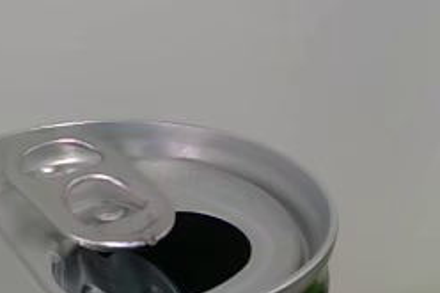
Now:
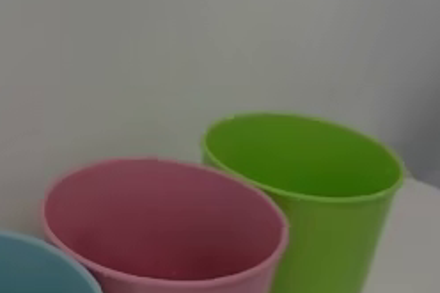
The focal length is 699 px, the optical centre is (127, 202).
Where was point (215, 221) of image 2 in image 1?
out of view
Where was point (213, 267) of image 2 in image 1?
out of view
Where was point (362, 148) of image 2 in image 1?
out of view
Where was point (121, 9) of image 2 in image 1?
[408, 112]
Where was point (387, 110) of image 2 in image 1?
out of view
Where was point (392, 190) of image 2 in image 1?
out of view
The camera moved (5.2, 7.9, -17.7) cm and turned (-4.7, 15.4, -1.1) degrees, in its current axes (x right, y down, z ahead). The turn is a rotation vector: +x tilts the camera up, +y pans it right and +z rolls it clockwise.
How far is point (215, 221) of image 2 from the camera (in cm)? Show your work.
Same point in image 1: out of view, so can't triangulate
Estimated depth ≈ 52.5 cm
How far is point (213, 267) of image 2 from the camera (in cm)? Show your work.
Same point in image 1: out of view, so can't triangulate
Estimated depth ≈ 53.8 cm
